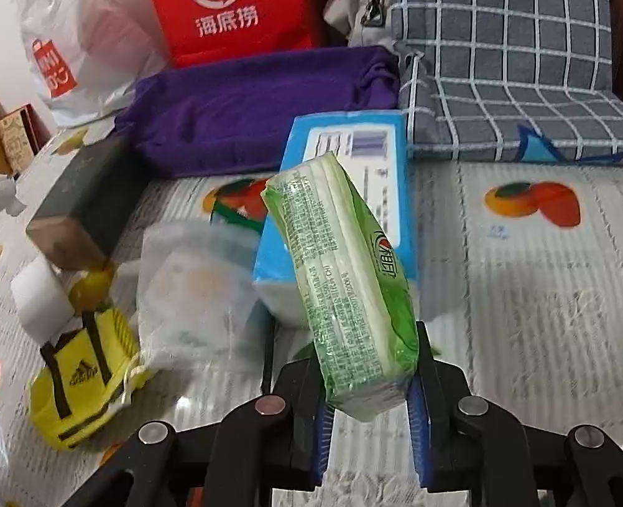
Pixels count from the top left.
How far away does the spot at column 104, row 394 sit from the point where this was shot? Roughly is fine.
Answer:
Roughly 8 inches.
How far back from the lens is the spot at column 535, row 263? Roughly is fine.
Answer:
The camera is 9 inches from the spot at column 535, row 263.
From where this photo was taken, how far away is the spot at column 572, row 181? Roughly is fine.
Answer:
I'd say 11 inches.
